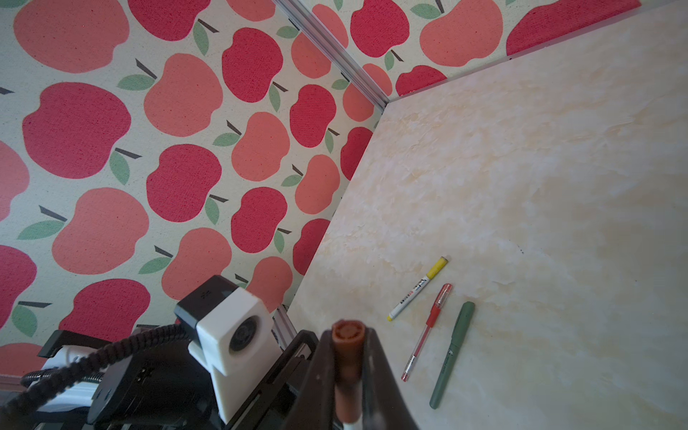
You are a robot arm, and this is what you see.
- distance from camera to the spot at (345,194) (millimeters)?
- About 757 mm
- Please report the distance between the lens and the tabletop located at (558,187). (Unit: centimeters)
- About 32.4 cm
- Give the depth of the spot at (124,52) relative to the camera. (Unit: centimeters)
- About 51.3 cm
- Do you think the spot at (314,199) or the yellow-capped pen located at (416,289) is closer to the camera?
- The yellow-capped pen located at (416,289)
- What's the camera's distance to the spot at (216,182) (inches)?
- About 24.9 in
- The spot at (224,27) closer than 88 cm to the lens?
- Yep
